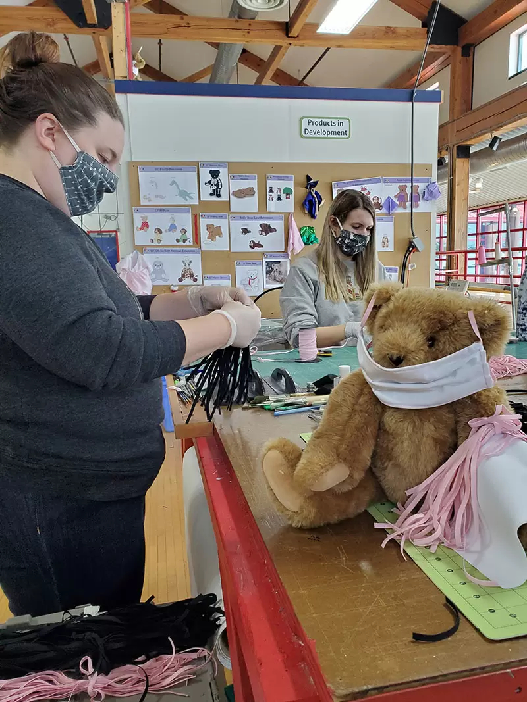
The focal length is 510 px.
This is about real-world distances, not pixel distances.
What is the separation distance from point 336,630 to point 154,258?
9.52ft

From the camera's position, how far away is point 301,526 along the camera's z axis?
63cm

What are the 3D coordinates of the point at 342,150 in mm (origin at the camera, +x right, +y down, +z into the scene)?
(503, -1283, 3246)

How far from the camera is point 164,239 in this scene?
3.14 metres

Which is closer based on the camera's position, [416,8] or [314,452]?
[314,452]

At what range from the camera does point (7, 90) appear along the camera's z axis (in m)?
0.80

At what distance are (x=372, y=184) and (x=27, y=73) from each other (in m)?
2.78

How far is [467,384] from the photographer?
59 centimetres

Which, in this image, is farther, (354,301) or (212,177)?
(212,177)

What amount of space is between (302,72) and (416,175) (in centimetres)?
483

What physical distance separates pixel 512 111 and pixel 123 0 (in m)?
3.90

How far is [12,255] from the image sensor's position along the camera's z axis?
669 mm

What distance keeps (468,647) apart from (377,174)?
3.23 m

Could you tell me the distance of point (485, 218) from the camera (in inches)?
396

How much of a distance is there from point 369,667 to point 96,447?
58cm

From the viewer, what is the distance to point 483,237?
32.8ft

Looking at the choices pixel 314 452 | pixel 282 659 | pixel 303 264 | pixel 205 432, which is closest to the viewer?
pixel 282 659

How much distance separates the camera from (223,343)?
2.73 ft

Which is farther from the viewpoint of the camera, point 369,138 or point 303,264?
point 369,138

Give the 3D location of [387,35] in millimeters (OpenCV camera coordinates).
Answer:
(1011, -2582, 4160)

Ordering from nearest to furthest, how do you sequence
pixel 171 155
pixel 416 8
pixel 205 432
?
pixel 205 432 → pixel 171 155 → pixel 416 8

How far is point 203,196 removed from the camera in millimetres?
3152

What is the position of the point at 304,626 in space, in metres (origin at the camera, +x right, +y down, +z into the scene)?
(0.04, 0.25, 0.46)
